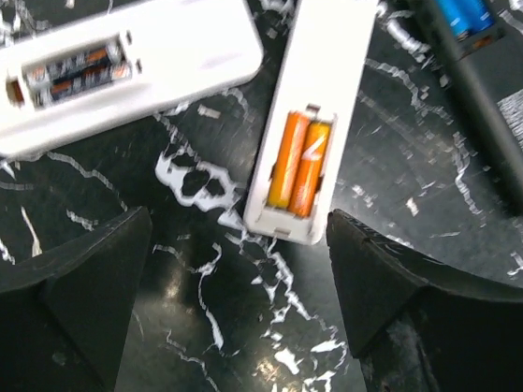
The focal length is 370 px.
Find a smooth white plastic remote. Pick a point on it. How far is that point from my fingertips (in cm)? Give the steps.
Where the fingertips would meet: at (236, 218), depth ~ 14.9 cm
Smooth white plastic remote: at (76, 80), depth ~ 16.3 cm
Ahead = object depth - fingertip depth = 16.3 - 14.9 = 1.4 cm
Right of the fingertips ~ -7.2 cm
Down from the fingertips ~ -6.0 cm
Straight-line distance = sqrt(ahead**2 + right**2 + down**2) = sqrt(1.4**2 + (-7.2)**2 + (-6.0)**2) = 9.5 cm
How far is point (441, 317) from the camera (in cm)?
6.6
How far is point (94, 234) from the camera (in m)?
0.110
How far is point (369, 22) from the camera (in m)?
0.168
